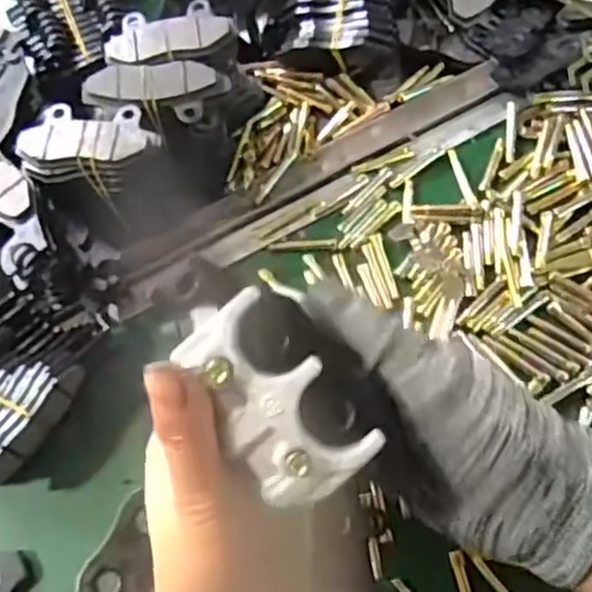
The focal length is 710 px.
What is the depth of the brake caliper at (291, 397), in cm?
24.9
